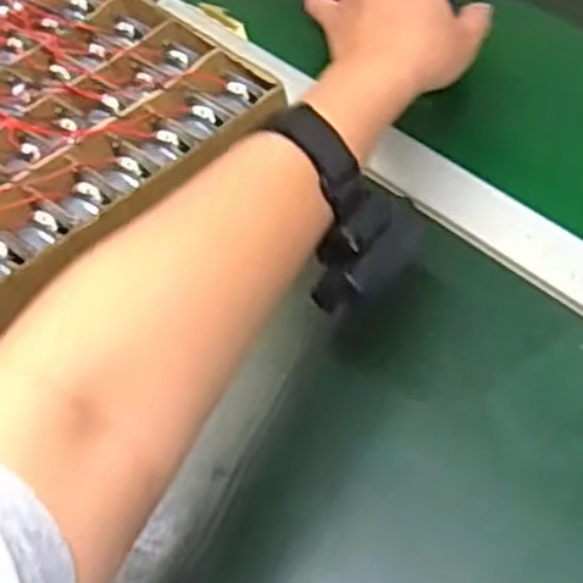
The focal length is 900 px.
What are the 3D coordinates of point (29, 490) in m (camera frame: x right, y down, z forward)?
(-0.079, 0.060, 0.308)

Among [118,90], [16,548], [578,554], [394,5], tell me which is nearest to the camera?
[16,548]

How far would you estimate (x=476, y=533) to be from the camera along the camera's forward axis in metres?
0.43

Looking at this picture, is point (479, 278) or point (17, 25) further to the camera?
point (17, 25)

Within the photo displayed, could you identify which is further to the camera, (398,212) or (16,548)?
(398,212)

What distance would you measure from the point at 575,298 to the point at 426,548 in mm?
162

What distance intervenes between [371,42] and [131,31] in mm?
218

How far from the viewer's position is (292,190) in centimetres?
42.2

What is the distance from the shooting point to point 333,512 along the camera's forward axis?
455 millimetres

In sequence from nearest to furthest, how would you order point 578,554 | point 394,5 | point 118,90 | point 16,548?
1. point 16,548
2. point 578,554
3. point 394,5
4. point 118,90

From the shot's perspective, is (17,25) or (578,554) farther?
(17,25)

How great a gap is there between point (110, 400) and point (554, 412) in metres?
0.23

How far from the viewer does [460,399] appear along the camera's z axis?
47.6cm

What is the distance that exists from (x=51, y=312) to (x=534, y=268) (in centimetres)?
27.7

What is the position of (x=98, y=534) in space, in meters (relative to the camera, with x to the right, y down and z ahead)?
(-0.063, 0.080, 0.334)

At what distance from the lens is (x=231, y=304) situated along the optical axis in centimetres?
39.3

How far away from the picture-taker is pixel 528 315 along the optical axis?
0.50 metres

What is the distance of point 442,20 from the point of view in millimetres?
509

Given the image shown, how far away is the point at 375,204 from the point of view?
452mm

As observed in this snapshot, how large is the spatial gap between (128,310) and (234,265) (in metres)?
0.05

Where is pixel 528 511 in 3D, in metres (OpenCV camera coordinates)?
(0.113, 0.103, 0.434)

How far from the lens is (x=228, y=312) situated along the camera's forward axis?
1.281 ft
